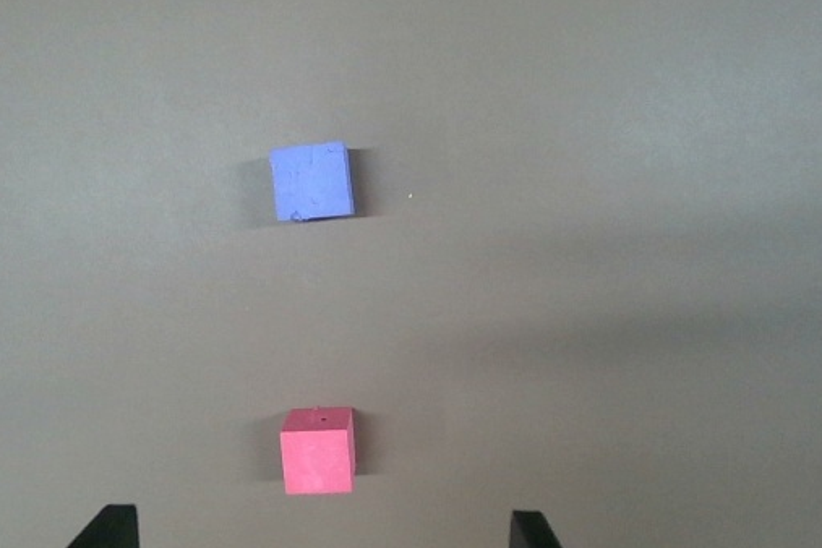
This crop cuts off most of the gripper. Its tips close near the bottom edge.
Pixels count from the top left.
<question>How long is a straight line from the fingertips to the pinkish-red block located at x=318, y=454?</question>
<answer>About 39.5 centimetres.</answer>
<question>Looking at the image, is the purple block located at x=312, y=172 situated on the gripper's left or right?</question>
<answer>Left.</answer>
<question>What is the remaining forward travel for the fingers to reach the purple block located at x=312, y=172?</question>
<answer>About 36.2 centimetres.</answer>
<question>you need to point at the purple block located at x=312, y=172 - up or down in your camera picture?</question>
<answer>Up.</answer>
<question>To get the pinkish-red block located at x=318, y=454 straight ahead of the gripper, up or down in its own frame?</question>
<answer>Down.</answer>
